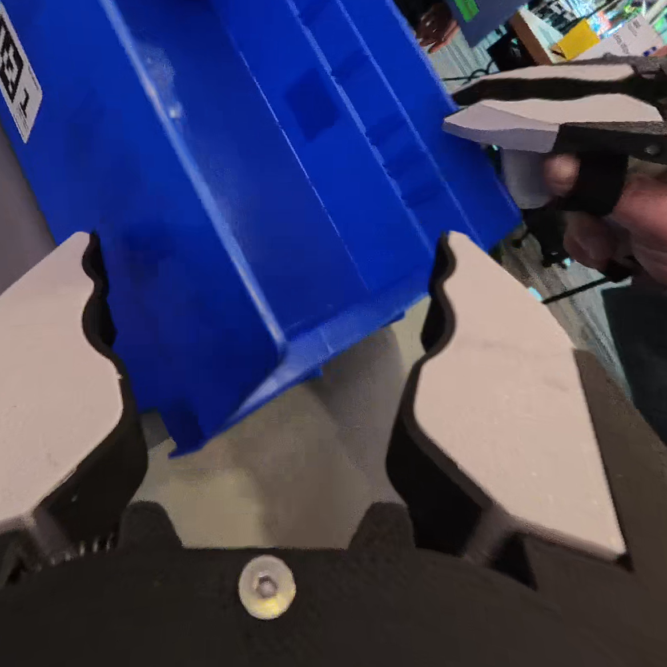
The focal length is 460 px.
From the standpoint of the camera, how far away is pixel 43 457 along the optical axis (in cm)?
6.3

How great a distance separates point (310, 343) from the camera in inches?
6.69

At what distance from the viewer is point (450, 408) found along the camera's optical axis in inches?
3.09

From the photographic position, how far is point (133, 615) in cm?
4.8

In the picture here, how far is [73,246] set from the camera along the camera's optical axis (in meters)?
0.102

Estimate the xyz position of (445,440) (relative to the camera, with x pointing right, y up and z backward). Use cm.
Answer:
(1.6, -1.5, -7.4)

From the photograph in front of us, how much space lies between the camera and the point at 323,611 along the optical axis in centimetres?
5.1

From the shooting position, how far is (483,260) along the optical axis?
0.372ft

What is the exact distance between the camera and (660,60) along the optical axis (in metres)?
0.256

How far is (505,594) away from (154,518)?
0.040 metres

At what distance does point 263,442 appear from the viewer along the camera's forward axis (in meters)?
0.216

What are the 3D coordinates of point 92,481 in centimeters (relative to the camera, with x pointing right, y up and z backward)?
(-3.5, -2.1, -6.5)

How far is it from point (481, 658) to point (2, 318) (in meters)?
0.090

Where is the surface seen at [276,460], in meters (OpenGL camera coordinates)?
(-0.028, -0.056, -0.218)
